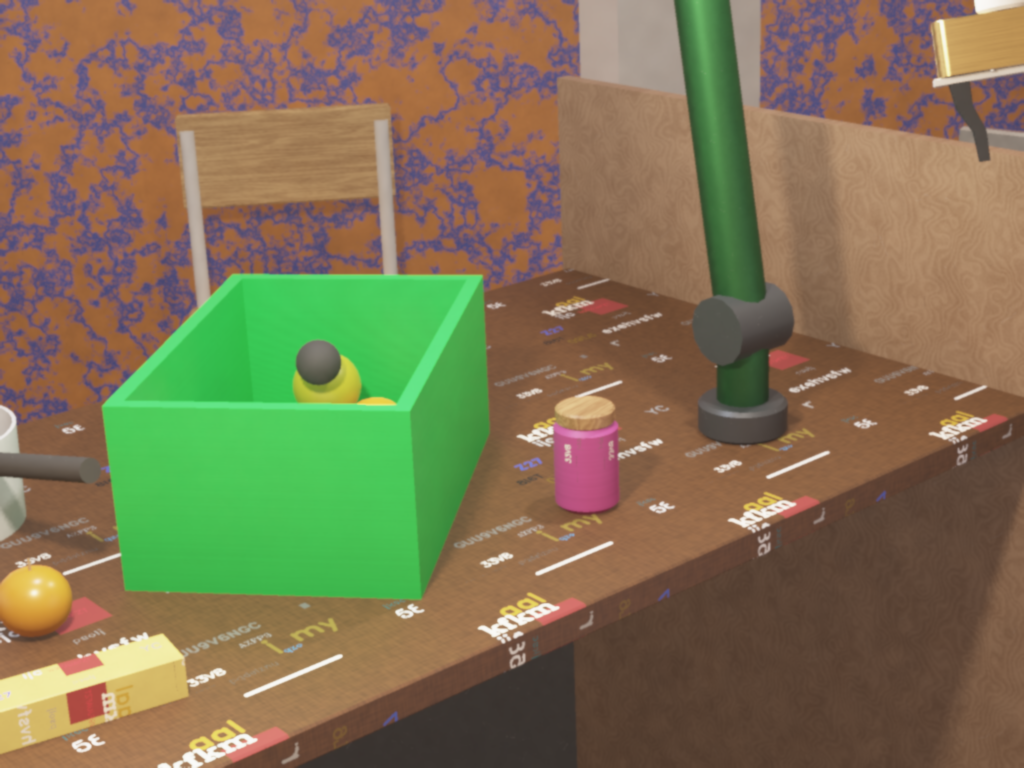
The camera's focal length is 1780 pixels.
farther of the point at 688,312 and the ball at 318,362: The point at 688,312
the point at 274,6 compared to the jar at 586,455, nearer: The jar at 586,455
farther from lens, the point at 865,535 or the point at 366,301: The point at 865,535
